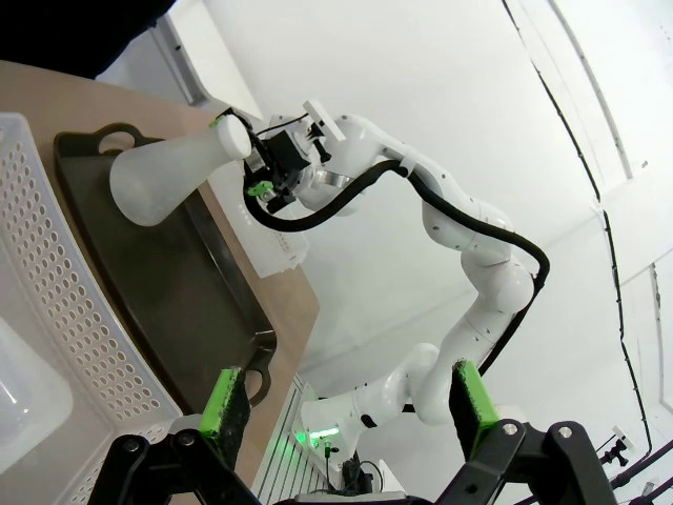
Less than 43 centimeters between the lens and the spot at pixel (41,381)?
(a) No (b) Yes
(b) Yes

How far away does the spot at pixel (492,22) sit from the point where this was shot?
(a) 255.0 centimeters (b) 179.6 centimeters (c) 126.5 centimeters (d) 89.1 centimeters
(c) 126.5 centimeters

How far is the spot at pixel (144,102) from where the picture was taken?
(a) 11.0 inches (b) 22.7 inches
(b) 22.7 inches

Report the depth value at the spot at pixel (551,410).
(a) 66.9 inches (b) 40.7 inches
(a) 66.9 inches

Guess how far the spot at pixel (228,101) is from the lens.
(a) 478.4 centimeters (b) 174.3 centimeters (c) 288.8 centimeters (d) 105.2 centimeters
(d) 105.2 centimeters

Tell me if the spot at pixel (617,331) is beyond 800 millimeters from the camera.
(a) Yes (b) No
(a) Yes

